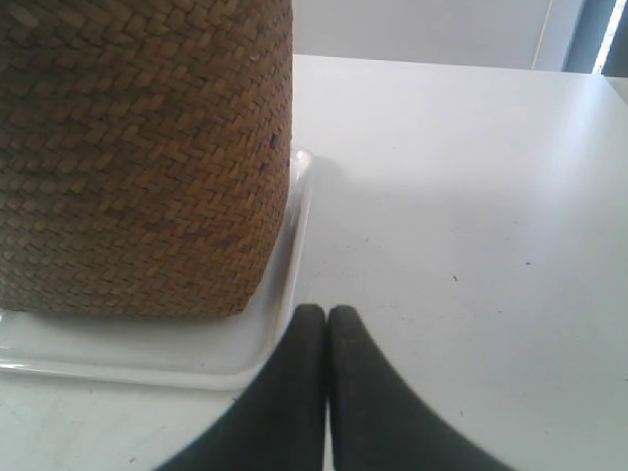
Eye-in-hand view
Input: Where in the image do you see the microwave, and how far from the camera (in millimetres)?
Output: I'd need a view that shows the microwave, and this one doesn't.
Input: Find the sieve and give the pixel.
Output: This photo doesn't show any sieve.
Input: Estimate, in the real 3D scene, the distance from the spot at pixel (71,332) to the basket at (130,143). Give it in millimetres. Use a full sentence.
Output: In the real scene, the spot at pixel (71,332) and the basket at (130,143) are separated by 156 mm, point to point.
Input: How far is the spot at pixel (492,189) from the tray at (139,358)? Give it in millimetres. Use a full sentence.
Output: A string stretched from the spot at pixel (492,189) to the tray at (139,358) would measure 324 mm.
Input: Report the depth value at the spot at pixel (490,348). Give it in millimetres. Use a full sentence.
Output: The depth of the spot at pixel (490,348) is 334 mm.
